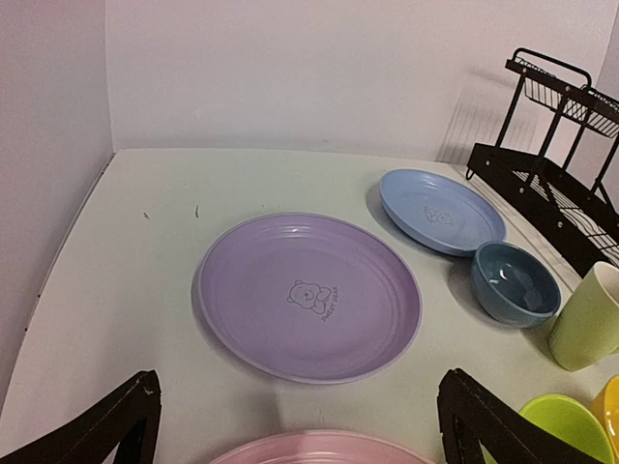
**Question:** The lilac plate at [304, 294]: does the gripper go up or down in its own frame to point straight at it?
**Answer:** down

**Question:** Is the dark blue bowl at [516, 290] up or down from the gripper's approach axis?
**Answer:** down

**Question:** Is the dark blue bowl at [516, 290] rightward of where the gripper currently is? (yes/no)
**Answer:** yes

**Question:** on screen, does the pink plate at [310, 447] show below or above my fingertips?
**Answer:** below

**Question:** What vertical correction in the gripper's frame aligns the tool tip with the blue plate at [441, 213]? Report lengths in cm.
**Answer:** down 9.0

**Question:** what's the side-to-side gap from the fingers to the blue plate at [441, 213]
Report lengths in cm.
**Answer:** right 20.9

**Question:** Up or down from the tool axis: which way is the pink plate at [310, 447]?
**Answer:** down

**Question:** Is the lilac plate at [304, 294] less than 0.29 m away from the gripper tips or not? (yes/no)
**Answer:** yes

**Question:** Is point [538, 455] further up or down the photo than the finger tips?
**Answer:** down

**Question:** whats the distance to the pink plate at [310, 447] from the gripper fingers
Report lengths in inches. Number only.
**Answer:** 5.4

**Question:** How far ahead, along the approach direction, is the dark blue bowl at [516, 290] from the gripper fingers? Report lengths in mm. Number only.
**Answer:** 209

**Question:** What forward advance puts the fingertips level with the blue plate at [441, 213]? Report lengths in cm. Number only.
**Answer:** 36.4

